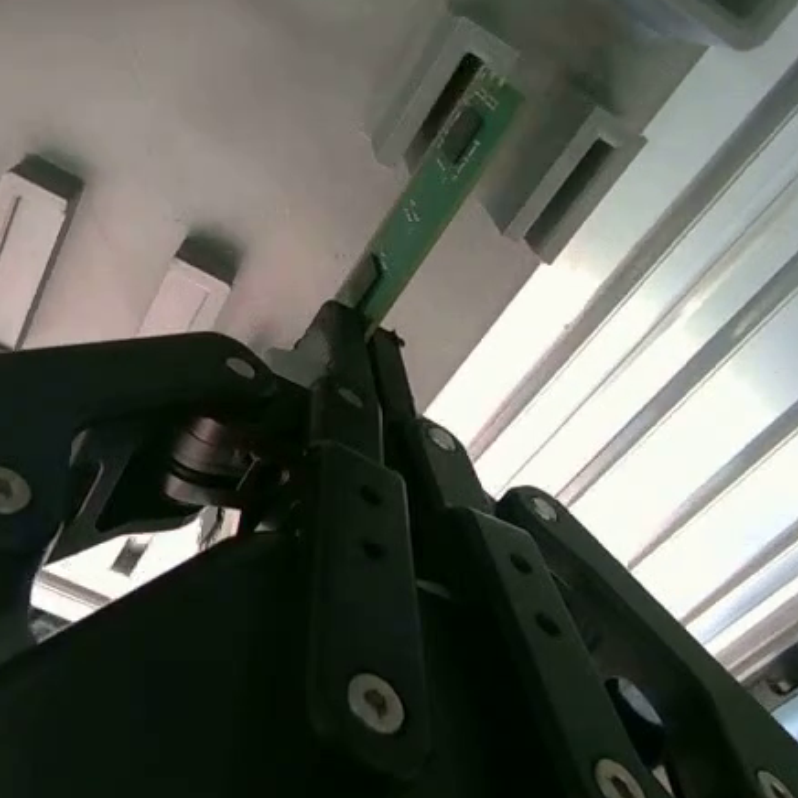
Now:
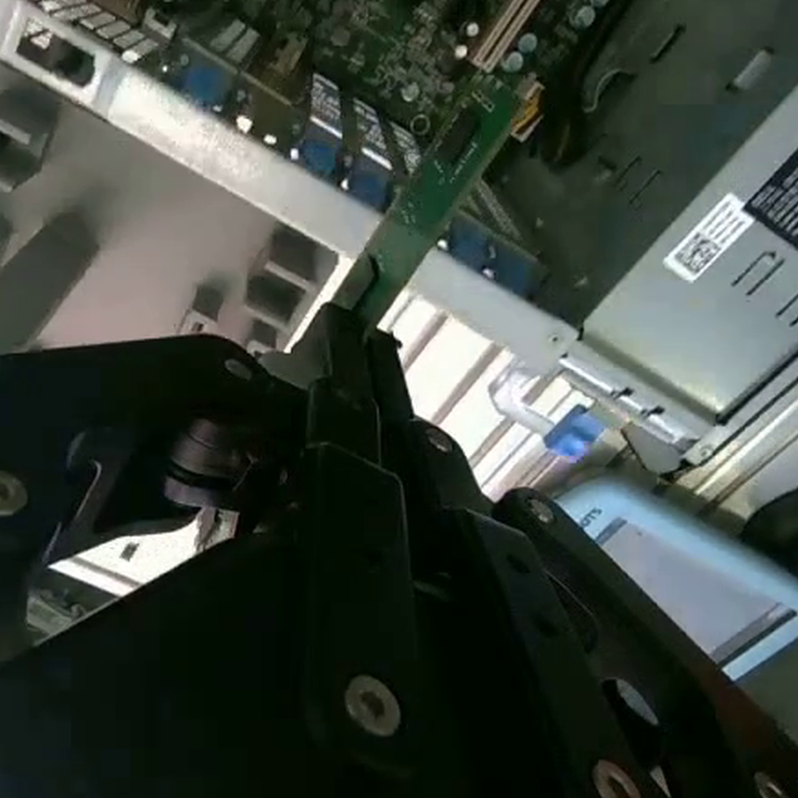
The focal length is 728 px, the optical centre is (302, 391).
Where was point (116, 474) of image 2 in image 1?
on the gripper
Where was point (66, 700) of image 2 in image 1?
on the gripper
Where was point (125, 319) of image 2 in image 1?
[271, 88]
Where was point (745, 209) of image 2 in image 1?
out of view
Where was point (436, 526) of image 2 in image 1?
on the gripper
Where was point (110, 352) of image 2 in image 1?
on the gripper
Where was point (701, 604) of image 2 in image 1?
out of view
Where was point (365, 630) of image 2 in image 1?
on the gripper
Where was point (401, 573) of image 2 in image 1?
on the gripper
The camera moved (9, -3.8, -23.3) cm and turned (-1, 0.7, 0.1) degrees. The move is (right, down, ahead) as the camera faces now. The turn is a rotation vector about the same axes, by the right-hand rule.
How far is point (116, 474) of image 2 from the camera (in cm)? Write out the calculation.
Match in image 1: it moves with the camera, so can't triangulate
Depth by eye ≈ 10.2 cm
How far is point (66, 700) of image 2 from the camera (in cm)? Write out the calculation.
Match in image 1: it moves with the camera, so can't triangulate
Depth by eye ≈ 6.0 cm
